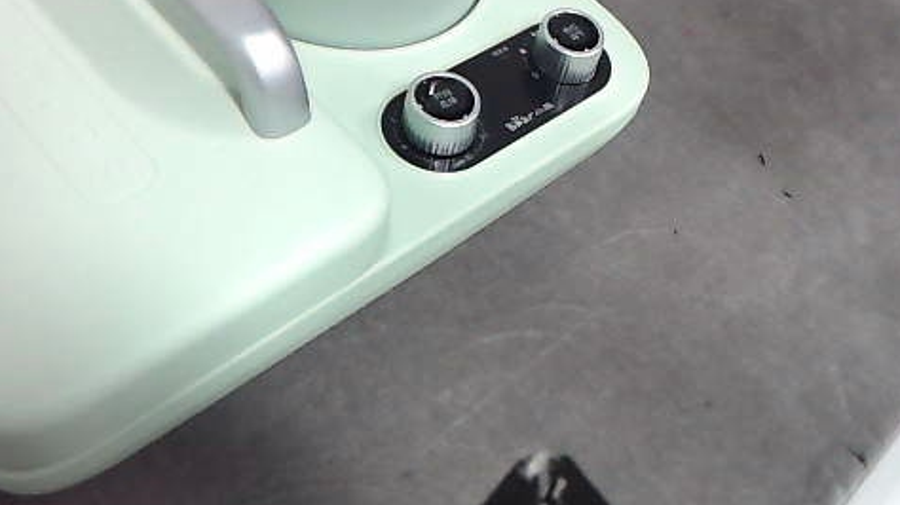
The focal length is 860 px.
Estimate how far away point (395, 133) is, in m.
0.377
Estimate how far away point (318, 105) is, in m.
0.337
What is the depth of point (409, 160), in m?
0.373
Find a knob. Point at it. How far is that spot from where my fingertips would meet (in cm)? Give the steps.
Where the fingertips would meet: at (551, 486), depth ≈ 12.3 cm
Knob: at (570, 42), depth ≈ 41.9 cm
Ahead = object depth - fingertip depth = 41.9 - 12.3 = 29.6 cm
Right of the fingertips ≈ 1.2 cm
Down from the fingertips ≈ -14.5 cm
Total distance = √(ahead² + right² + down²) = √(29.6² + 1.2² + (-14.5)²) = 33.0 cm
